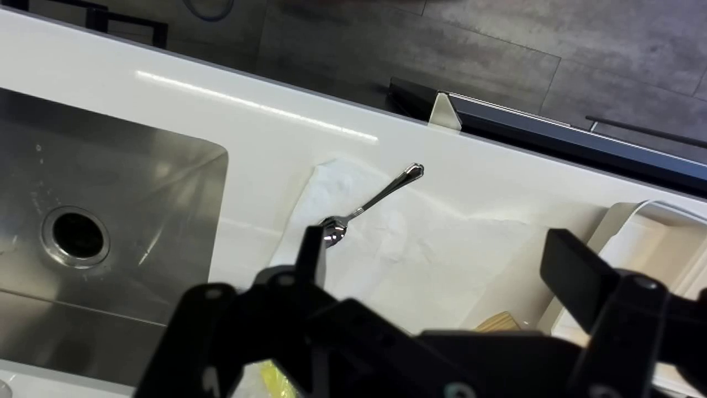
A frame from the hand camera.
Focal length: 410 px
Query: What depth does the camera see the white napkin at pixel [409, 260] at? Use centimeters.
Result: The camera is 52.7 cm from the white napkin at pixel [409, 260].
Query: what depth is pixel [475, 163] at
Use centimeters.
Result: 48.7 cm from the camera.
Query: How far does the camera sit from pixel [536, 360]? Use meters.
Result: 0.088 m from the camera.
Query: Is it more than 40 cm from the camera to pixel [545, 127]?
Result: yes
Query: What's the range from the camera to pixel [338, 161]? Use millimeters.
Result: It's roughly 486 mm from the lens.
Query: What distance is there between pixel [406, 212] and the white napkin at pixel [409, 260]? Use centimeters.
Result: Roughly 6.6 cm.
